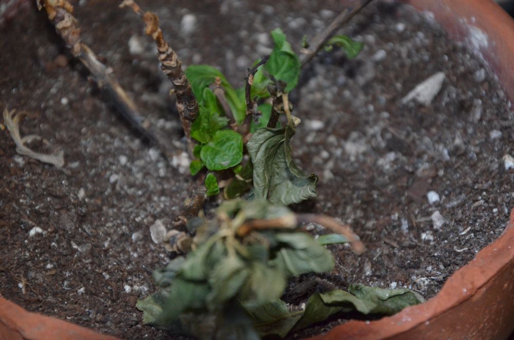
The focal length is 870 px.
- extra camera distance the small rock in soil seen at x=426, y=90 compared to the green leaf seen at x=278, y=168: 0.087 metres.
- measured depth of the spot at x=253, y=245: 0.308 metres.
- the thin dark stick seen at x=249, y=99 depth estimate: 0.394 metres.
